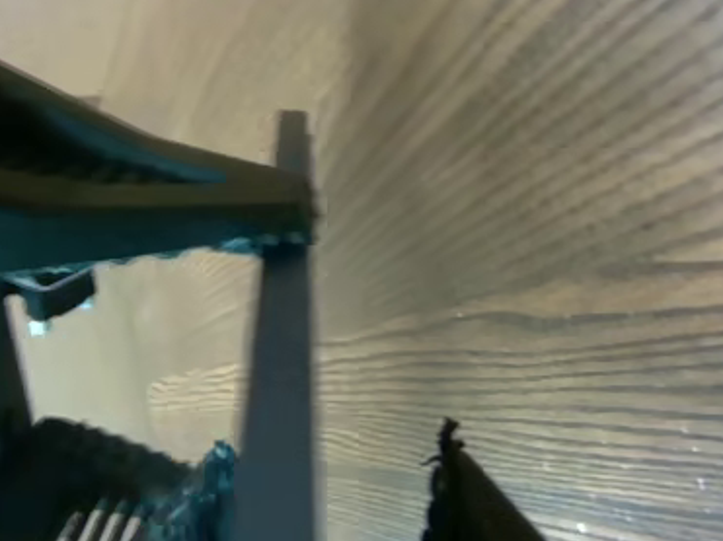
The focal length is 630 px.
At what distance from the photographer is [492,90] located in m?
0.226

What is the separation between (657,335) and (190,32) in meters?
0.423

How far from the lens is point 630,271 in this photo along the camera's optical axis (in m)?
0.190

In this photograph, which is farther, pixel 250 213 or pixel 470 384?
pixel 470 384

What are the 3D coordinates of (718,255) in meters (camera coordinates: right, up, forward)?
(0.094, 0.004, 0.167)

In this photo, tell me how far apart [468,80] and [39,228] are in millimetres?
183

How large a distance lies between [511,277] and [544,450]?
0.064 meters

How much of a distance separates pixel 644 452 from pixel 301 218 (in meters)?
0.150

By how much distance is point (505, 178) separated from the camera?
22.7 centimetres

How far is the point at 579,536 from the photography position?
223 mm

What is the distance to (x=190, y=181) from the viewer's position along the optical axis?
0.347 ft

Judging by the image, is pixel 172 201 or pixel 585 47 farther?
pixel 585 47

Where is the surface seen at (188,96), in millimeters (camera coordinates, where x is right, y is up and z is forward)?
(-142, 143, 510)

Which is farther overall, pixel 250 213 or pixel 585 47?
pixel 585 47

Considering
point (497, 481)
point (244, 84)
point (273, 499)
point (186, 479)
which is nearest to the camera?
point (273, 499)

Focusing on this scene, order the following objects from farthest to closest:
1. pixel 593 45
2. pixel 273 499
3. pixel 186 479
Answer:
pixel 593 45
pixel 186 479
pixel 273 499

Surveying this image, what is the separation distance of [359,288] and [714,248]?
0.184m

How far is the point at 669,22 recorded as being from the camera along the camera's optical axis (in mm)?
168

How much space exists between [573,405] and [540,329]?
0.028m

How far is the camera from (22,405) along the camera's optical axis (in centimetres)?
15.7

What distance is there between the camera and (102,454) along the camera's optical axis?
0.156 m

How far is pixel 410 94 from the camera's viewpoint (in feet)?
0.873

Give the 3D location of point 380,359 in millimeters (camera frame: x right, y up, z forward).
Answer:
(10, -44, 318)
